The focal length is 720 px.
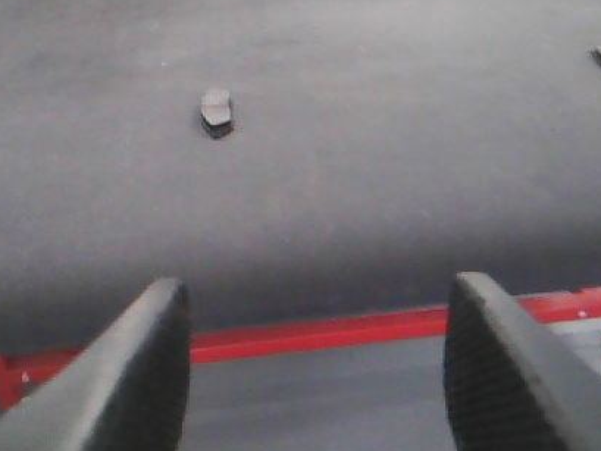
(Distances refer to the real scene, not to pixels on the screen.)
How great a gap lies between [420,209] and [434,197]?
22 millimetres

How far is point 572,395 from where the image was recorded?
0.086 m

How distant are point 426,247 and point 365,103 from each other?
26.9cm

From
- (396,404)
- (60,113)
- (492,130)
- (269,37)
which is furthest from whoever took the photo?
(396,404)

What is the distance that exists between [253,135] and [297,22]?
14.78 inches

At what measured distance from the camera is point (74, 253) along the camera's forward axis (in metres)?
0.627

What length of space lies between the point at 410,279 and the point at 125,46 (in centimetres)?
60.5

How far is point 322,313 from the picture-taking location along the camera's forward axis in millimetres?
636

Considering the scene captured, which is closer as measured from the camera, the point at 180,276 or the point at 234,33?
the point at 180,276

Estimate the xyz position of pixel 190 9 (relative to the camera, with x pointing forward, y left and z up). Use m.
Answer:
(1.163, 0.181, 0.354)

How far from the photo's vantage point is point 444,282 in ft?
2.068

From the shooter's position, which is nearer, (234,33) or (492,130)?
(492,130)

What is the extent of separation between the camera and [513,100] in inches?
32.84

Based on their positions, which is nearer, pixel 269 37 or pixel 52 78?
pixel 52 78

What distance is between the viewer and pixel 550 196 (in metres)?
0.668

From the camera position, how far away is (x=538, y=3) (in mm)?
1131

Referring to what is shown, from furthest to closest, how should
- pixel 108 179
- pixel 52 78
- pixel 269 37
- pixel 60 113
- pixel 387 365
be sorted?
1. pixel 387 365
2. pixel 269 37
3. pixel 52 78
4. pixel 60 113
5. pixel 108 179

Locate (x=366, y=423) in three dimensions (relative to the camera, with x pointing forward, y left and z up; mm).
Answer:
(1237, -109, -323)

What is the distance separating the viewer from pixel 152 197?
68.9 cm

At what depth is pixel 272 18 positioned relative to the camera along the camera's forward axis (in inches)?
43.81

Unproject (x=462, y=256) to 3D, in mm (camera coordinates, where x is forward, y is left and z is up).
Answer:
(625, -138, -26)

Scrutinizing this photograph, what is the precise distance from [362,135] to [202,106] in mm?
188

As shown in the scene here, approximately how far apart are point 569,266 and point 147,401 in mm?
597
